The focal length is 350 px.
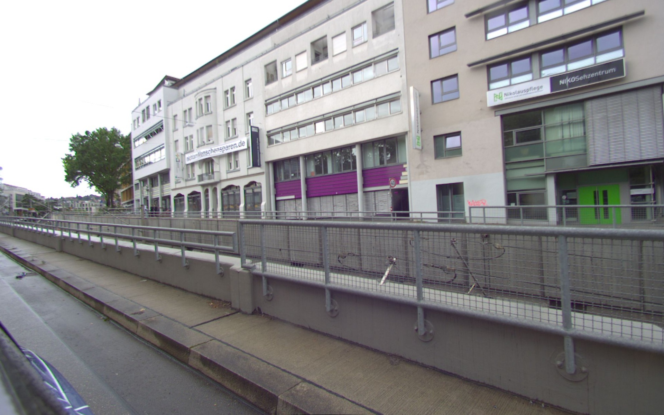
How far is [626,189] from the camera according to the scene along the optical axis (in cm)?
1830

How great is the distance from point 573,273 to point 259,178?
1179 inches

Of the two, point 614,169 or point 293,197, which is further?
point 293,197

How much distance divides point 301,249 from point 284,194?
19.2 metres

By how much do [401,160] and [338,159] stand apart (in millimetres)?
6222

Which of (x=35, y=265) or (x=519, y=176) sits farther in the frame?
(x=519, y=176)

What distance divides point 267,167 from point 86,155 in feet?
174

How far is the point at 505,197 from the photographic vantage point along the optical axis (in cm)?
2070

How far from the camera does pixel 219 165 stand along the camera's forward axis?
39.9 meters

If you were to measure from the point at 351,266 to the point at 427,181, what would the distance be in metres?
12.4

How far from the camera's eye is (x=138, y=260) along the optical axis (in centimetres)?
671

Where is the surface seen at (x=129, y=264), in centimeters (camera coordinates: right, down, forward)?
(-404, 116, 705)

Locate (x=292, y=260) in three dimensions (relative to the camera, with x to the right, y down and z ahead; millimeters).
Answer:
(-1561, 2357, 15540)

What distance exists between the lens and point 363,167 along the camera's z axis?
28.0m

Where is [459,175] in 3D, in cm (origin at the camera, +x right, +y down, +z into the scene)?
(853, -192, 2214)

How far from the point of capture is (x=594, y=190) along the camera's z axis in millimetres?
19204

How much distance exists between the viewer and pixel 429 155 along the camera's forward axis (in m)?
23.3

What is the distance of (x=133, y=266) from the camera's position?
687 cm

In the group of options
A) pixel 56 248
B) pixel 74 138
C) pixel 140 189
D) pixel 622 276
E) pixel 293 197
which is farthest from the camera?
pixel 74 138

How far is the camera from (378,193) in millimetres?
27080

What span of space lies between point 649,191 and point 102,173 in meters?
83.1

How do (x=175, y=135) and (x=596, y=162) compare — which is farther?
(x=175, y=135)

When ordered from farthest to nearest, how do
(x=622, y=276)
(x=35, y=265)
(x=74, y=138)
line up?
(x=74, y=138), (x=35, y=265), (x=622, y=276)
